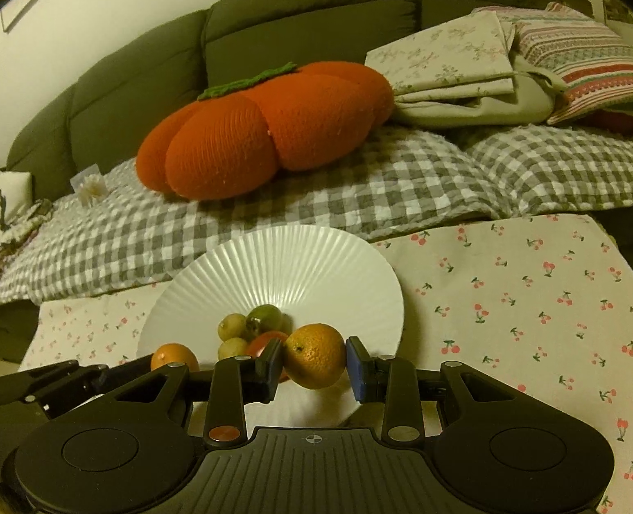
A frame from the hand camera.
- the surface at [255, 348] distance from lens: 8 in.
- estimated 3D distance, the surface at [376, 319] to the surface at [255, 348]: 3 in.
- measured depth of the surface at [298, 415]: 6 in.
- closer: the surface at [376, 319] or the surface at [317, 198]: The surface at [376, 319].
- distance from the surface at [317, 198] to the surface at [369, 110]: 4 in.
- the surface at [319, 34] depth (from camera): 24 in.
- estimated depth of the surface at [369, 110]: 12 in.
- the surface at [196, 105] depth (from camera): 14 in.
